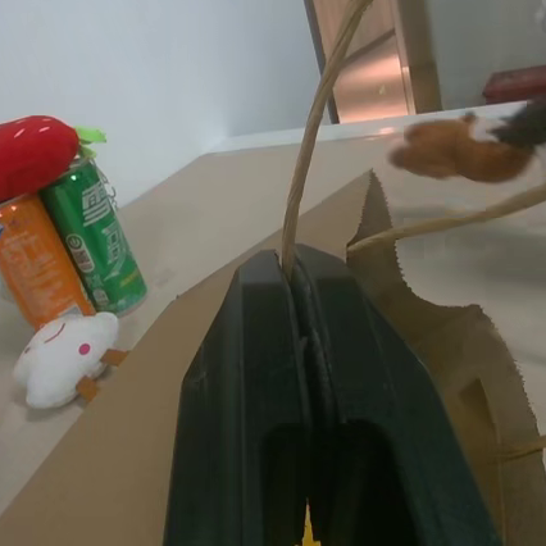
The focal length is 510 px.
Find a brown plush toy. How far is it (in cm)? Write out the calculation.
Location: (440, 149)
Opposite edges: (405, 141), (532, 153)
Size in the image = √((532 − 405)² + (153 − 141)²) = 128 px
Actual size ≈ 9.3 cm
Depth = focal length × actual size / size in the image = 510 × 9.3 / 128 = 37.1 cm
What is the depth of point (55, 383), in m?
0.37
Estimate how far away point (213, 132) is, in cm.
92.8
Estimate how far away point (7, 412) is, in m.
0.39
